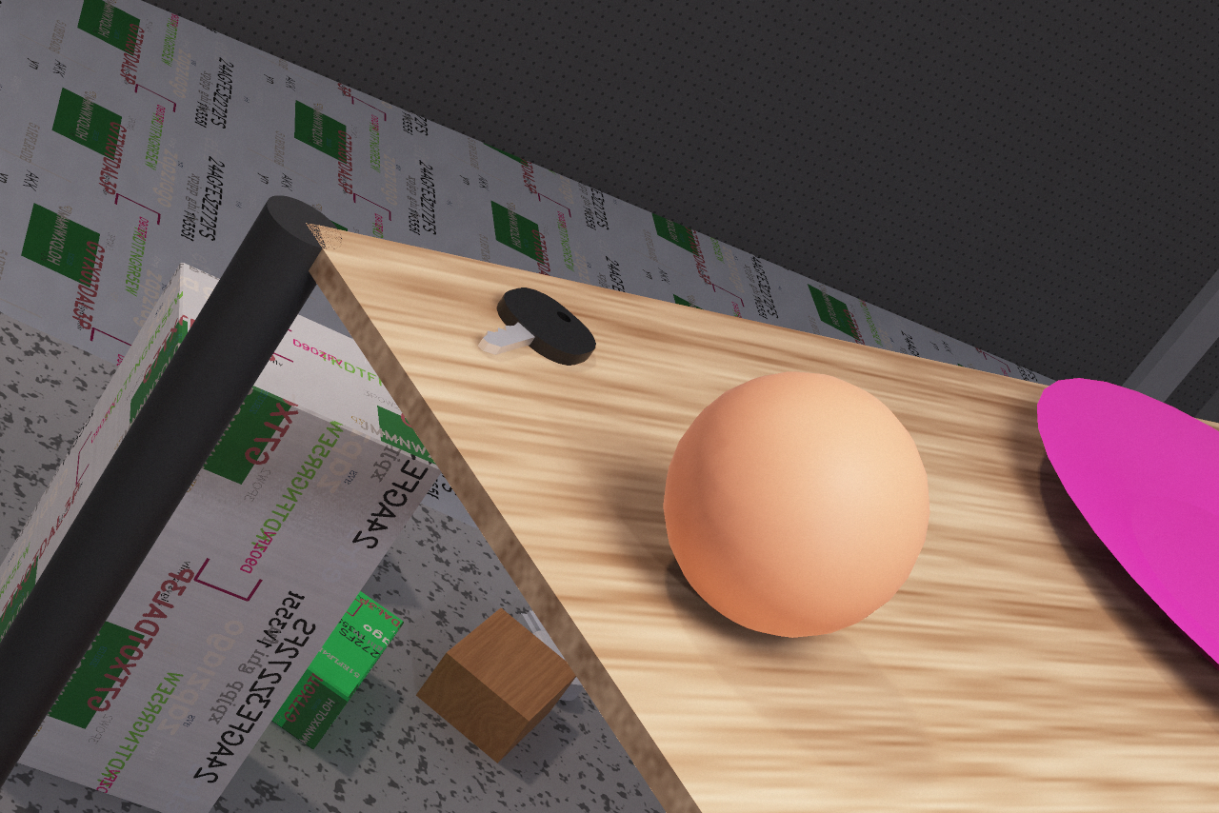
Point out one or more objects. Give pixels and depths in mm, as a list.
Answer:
- block (497, 684): 958 mm

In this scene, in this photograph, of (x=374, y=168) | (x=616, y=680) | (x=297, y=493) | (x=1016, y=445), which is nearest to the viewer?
(x=616, y=680)

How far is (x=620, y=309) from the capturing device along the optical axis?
1.960ft

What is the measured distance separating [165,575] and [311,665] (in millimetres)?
137

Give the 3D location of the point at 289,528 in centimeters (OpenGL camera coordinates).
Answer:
(-10.6, -4.1, -75.7)

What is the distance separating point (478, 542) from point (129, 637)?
342 mm

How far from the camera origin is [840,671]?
1.654 ft

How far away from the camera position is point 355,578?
30.38 inches

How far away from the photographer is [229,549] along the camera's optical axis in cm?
75.8

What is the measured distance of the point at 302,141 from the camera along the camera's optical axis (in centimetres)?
361.6

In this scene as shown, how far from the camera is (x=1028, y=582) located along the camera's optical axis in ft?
1.993

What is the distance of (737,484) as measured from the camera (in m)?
0.464

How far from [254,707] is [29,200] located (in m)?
2.295

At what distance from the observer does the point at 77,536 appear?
0.565 metres

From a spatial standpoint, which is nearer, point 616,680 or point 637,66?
point 616,680

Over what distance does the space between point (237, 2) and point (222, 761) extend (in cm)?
308.6

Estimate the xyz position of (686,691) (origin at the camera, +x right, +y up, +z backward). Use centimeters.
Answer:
(1.5, -5.7, -45.9)
